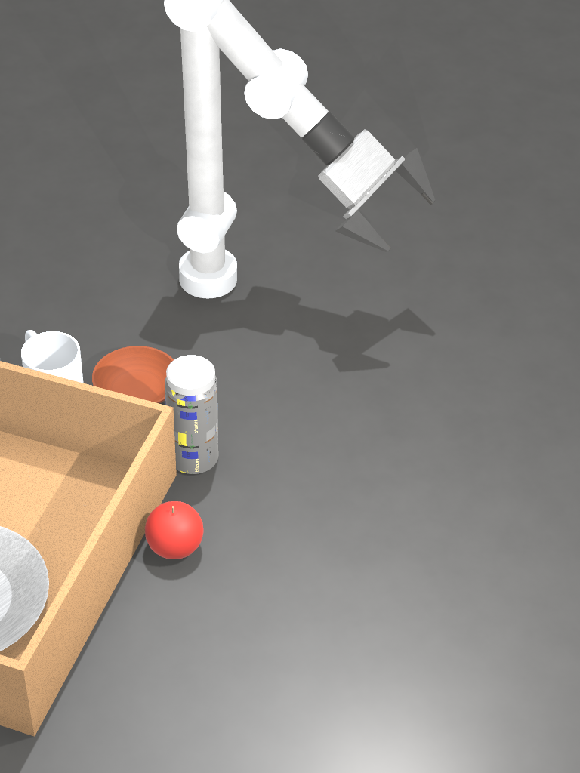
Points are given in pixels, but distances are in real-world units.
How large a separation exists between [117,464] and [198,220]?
0.36m

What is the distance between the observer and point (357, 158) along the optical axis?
1976mm

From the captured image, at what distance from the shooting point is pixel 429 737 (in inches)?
65.83

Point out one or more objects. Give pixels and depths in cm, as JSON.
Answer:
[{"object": "bowl", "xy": [134, 372], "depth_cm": 205.5}]

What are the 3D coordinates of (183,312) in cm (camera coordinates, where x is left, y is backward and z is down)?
(14.6, -214.8, -10.3)

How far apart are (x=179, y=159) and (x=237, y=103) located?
0.574 feet

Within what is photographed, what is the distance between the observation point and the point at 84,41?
2.63 m

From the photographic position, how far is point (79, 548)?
184.3cm

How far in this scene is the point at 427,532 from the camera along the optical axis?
187.6cm

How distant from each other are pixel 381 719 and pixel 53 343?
2.182 feet

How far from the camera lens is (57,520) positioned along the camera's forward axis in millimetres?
1873

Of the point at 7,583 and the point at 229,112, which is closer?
the point at 7,583

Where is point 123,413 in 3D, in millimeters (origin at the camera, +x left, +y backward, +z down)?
(200, -1871, 32)

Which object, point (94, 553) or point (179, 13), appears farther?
point (179, 13)

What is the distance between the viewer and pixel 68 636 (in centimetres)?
168.8

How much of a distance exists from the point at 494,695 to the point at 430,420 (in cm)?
42.3

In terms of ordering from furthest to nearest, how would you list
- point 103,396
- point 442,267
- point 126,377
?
point 442,267
point 126,377
point 103,396

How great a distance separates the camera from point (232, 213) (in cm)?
212.1
